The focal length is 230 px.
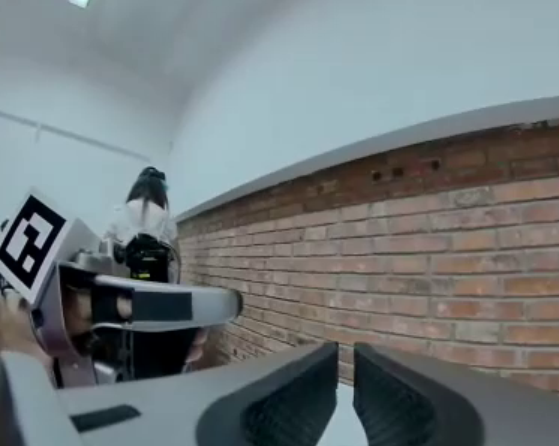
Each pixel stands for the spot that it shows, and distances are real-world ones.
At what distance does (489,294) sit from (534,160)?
1.227 feet

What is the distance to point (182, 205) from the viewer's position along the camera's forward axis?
1.859m

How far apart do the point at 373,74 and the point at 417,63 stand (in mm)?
148

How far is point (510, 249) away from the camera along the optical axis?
1.171 ft

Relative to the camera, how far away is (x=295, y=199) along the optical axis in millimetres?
1001

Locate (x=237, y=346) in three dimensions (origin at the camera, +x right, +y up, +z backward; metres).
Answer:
(-0.253, -0.661, -1.171)

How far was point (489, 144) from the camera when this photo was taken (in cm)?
42.9

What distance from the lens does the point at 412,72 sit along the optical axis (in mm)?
511

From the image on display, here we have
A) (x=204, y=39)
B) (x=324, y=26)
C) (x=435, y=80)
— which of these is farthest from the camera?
(x=204, y=39)

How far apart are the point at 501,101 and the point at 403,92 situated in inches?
10.49

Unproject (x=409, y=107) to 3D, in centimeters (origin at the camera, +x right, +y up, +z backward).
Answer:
(33.1, 32.2, -50.3)

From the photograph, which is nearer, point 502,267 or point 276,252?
point 502,267

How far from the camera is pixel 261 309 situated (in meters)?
1.054

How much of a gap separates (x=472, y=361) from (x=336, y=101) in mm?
902

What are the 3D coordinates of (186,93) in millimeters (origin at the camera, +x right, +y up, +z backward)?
(-1314, 1710, -2897)

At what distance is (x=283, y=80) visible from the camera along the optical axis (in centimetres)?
103.9

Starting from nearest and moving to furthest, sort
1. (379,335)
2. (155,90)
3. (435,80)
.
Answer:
1. (435,80)
2. (379,335)
3. (155,90)

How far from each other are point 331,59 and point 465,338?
108.3 cm

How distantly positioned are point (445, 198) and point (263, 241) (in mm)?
840

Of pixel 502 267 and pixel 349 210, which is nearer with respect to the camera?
pixel 502 267

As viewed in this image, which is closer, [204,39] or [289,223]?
[289,223]

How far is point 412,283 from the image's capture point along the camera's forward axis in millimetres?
540

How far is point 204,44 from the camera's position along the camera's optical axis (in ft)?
6.916
